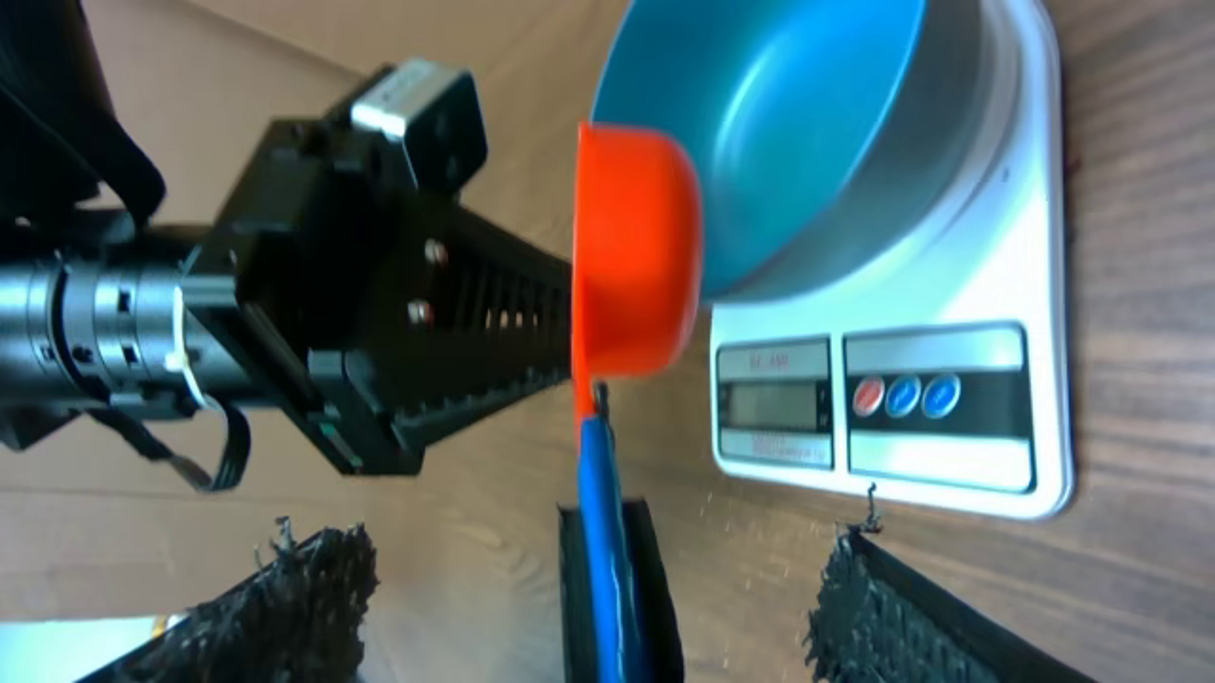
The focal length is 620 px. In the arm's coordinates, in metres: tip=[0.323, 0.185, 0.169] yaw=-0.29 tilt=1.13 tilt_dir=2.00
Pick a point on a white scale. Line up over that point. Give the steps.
White scale: pixel (887, 376)
Going straight down, the gripper lands at: (1067, 553)
Gap right in the image: about -0.041 m
Gap up in the image: about 0.063 m
Image right, in the arm's axes = (cos(yaw), sin(yaw)) = (cos(-0.29), sin(-0.29)) = (0.958, -0.286)
Image up, in the arm's axes = (-sin(yaw), cos(yaw)) = (0.286, 0.958)
Move = gap right * image right + gap up * image up = -0.041 * (0.958, -0.286) + 0.063 * (0.286, 0.958) = (-0.021, 0.072) m
New position = tip + move = (0.323, 0.185) + (-0.021, 0.072) = (0.302, 0.257) m
Distance to move = sqrt((-0.021)^2 + 0.072^2) = 0.075 m
Already lined up (within 0.02 m)? 0.075 >= 0.02, so no
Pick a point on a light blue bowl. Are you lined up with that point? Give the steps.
Light blue bowl: pixel (807, 93)
Going straight down, the gripper lands at: (1067, 553)
Gap right in the image: about -0.047 m
Gap up in the image: about 0.188 m
Image right, in the arm's axes = (cos(yaw), sin(yaw)) = (cos(-0.29), sin(-0.29)) = (0.958, -0.286)
Image up, in the arm's axes = (-sin(yaw), cos(yaw)) = (0.286, 0.958)
Move = gap right * image right + gap up * image up = -0.047 * (0.958, -0.286) + 0.188 * (0.286, 0.958) = (0.009, 0.194) m
New position = tip + move = (0.323, 0.185) + (0.009, 0.194) = (0.332, 0.379) m
Distance to move = sqrt(0.009^2 + 0.194^2) = 0.194 m
Lined up (within 0.02 m)? 0.194 >= 0.02, so no
